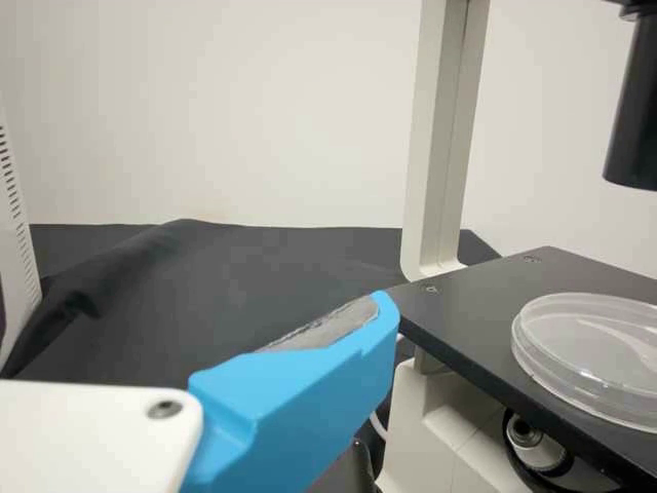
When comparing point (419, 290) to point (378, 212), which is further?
point (378, 212)

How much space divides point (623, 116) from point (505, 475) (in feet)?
0.582

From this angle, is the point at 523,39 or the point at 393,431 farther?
the point at 523,39

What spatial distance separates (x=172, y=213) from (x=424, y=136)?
51.7cm

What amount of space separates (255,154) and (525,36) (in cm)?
38.7

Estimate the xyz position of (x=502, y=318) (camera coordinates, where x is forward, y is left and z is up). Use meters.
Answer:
(0.220, -0.087, -0.035)

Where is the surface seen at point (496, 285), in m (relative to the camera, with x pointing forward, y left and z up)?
(0.258, -0.099, -0.022)

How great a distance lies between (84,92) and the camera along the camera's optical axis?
24.69 inches

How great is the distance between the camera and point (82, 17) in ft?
1.933

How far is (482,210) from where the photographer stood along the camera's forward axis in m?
0.678

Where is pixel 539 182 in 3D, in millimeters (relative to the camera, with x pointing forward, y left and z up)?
(622, -297, 90)

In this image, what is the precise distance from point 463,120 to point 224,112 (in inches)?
17.25

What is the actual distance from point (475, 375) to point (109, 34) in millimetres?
634

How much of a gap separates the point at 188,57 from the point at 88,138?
0.191 m

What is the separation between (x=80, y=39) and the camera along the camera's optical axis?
59.9 centimetres

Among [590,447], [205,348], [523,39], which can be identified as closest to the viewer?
[590,447]

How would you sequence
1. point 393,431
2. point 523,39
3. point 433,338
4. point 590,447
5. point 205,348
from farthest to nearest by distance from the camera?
point 523,39, point 205,348, point 393,431, point 433,338, point 590,447

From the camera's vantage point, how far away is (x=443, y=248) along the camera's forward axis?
297 millimetres

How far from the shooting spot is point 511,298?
241 millimetres

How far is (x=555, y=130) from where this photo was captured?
588mm

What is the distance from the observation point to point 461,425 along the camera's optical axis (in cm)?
25.6

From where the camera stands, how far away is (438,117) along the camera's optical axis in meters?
0.274

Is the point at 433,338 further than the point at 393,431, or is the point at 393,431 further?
the point at 393,431
